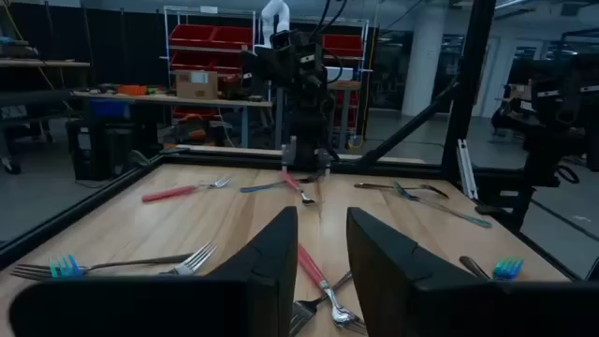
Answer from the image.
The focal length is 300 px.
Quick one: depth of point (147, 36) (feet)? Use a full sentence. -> The camera is separated from point (147, 36) by 12.4 feet.
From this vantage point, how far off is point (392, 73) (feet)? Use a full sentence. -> Relative to the camera, point (392, 73) sits at a depth of 16.7 feet.
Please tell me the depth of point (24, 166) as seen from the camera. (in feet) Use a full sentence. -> Along the camera's viewing axis, point (24, 166) is 9.7 feet out.
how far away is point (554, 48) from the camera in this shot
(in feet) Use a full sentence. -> As far as I can tell, point (554, 48) is 15.9 feet from the camera.
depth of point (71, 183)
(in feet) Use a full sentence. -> From where the picture was taken, point (71, 183) is about 8.7 feet away.
